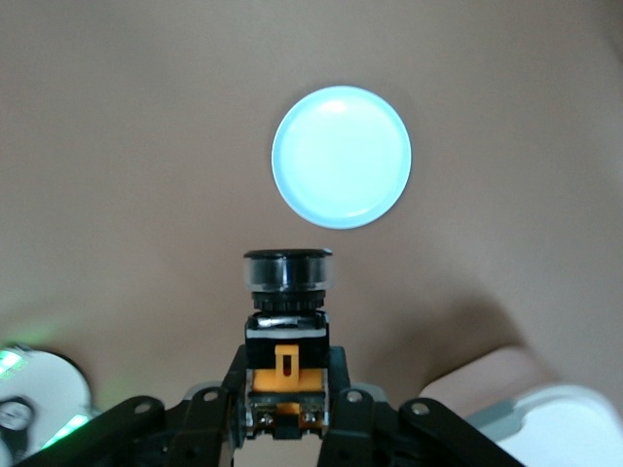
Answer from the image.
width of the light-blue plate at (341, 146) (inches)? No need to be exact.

About 7in.

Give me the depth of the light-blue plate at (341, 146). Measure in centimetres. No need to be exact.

51cm from the camera.

